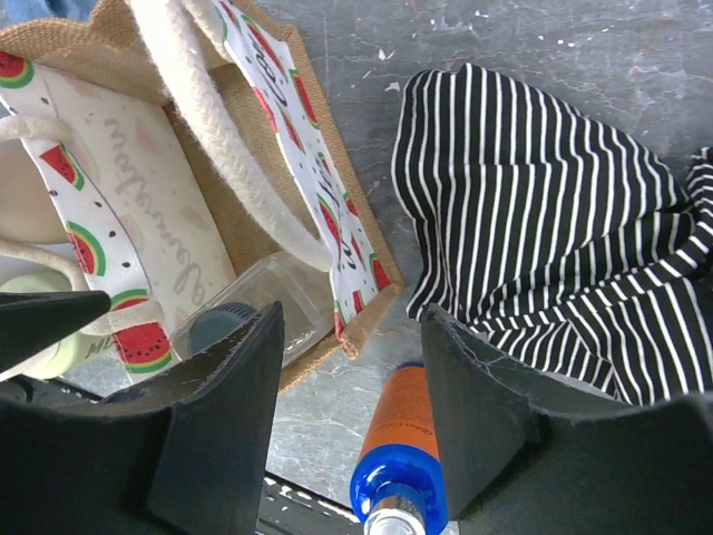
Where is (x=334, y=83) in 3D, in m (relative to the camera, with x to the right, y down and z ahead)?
(-0.017, -0.143, 0.334)

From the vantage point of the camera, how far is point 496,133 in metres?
0.269

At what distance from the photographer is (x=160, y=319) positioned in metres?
0.259

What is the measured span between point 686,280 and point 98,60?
0.362 metres

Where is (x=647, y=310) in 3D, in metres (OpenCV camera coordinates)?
(0.173, 0.025, 0.256)

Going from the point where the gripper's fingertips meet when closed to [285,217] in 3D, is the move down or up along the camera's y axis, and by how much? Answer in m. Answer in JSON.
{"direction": "up", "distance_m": 0.032}

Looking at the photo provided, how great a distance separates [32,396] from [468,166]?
476 millimetres

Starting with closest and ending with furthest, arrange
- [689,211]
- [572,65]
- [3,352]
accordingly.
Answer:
[3,352] < [689,211] < [572,65]

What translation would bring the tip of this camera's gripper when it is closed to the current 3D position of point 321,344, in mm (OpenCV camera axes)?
(-14, 18, 53)

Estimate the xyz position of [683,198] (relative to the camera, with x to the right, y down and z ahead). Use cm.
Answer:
(19.9, -4.2, 26.1)

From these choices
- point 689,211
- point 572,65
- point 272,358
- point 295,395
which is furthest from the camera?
point 295,395

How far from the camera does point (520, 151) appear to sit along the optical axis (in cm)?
27.1

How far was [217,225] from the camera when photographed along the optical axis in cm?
36.9

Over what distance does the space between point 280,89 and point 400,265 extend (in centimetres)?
15.7

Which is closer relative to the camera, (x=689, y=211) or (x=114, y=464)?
(x=114, y=464)

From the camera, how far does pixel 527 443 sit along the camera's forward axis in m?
0.058

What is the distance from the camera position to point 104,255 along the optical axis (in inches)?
9.51

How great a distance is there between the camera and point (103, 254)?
0.241 metres

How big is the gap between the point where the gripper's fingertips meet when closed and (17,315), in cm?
13.2

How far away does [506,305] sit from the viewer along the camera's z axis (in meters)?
0.295

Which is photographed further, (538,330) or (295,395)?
(295,395)

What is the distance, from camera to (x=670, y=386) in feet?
0.820

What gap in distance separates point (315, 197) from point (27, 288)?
0.203 metres

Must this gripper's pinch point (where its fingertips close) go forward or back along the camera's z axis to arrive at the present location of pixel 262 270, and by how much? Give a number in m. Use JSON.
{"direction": "forward", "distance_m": 0.047}

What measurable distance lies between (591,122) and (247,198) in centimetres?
24.8

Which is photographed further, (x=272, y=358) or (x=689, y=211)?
(x=689, y=211)

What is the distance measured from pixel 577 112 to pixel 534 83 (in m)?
0.045
